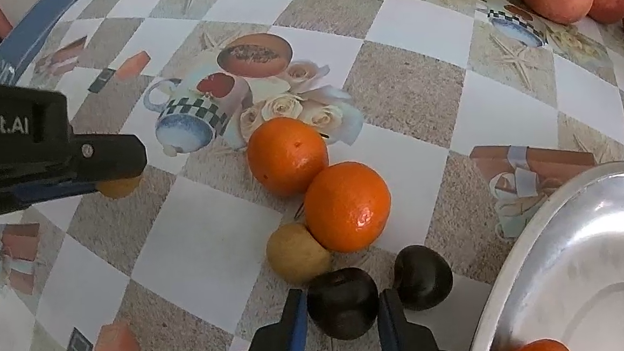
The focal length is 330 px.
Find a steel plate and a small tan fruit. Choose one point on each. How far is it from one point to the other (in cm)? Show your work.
Steel plate: pixel (610, 222), depth ≈ 13.7 cm
Small tan fruit: pixel (298, 253), depth ≈ 12.7 cm
Gap in the image plane ≈ 16.6 cm
Depth gap = 13.7 − 12.7 = 1.0 cm
Total distance = √(gap in the image plane² + depth gap²) = √(16.6² + 1.0²) = 16.6 cm
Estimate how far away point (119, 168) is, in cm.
11.0
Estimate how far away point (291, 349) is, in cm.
8.5
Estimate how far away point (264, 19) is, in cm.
20.0
